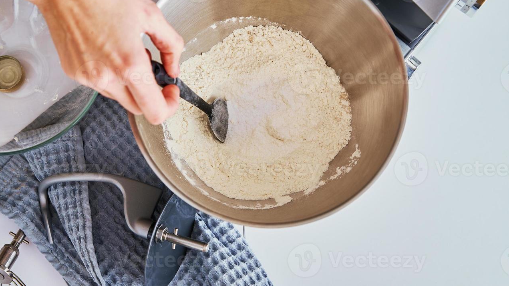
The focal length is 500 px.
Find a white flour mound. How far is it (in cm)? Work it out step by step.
Location: (263, 116)
Endpoints: (205, 183), (316, 49)
Size in the image = √((316 - 205)² + (183 - 49)²) = 174 px
Physical size ≈ 16.3 cm
Distance = focal length · physical size / size in the image = 500 · 16.3 / 174 = 46.8 cm
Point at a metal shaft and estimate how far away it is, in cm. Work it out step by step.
Location: (180, 240)
Endpoints: (156, 232), (208, 249)
Size in the image = √((208 - 156)² + (249 - 232)²) = 55 px
Physical size ≈ 4.9 cm
Distance = focal length · physical size / size in the image = 500 · 4.9 / 55 = 44.5 cm
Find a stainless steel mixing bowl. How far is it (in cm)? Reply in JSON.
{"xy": [336, 45], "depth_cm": 47.0}
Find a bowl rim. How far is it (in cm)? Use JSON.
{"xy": [342, 204], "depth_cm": 38.5}
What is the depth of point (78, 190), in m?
0.49
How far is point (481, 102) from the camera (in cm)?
51.9
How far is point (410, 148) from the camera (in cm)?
51.8
